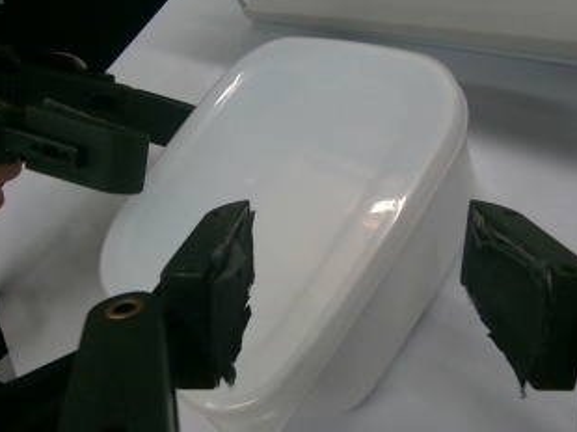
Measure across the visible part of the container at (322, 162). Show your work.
True size ≈ 12.3 cm
Edge pixels: (176, 136), (421, 315)
Size in the image = √((421 - 176)² + (315 - 136)²) = 303 px
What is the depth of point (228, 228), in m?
0.083
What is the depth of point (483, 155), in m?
0.176
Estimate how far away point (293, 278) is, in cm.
11.2
